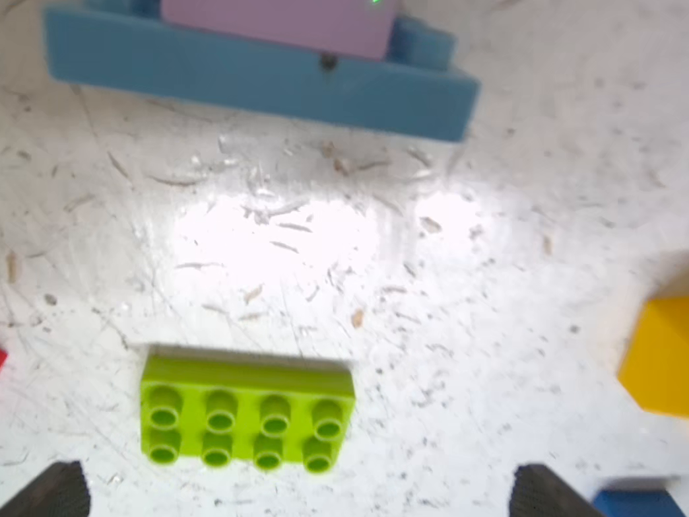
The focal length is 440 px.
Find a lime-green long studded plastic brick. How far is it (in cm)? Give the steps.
Position in the image: (224, 409)
Opposite edges: (141, 407), (349, 419)
Apparent size = sqrt((349 - 141)**2 + (419 - 407)**2) = 208 px
True size ~ 6.0 cm
Distance = focal length * true size / apparent size = 440 * 6.0 / 208 = 12.7 cm
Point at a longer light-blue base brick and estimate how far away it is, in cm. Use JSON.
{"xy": [113, 46], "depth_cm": 6.2}
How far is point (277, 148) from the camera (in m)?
0.102
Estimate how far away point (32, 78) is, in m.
0.091
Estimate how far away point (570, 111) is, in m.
0.101
